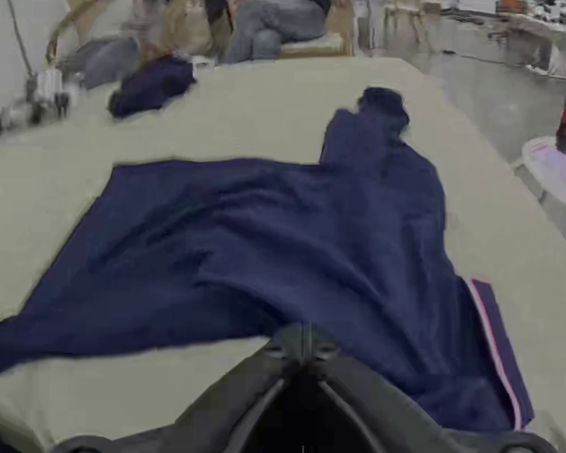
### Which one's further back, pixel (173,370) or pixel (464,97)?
Pixel (464,97)

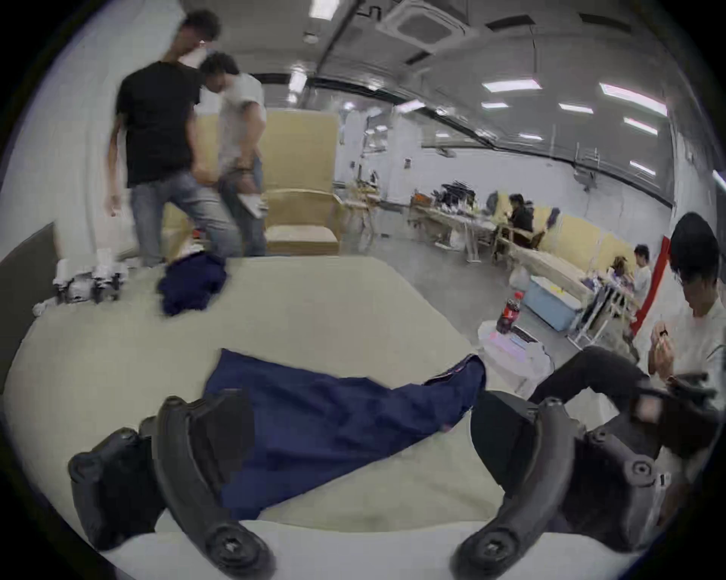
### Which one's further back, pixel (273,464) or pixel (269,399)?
Pixel (269,399)

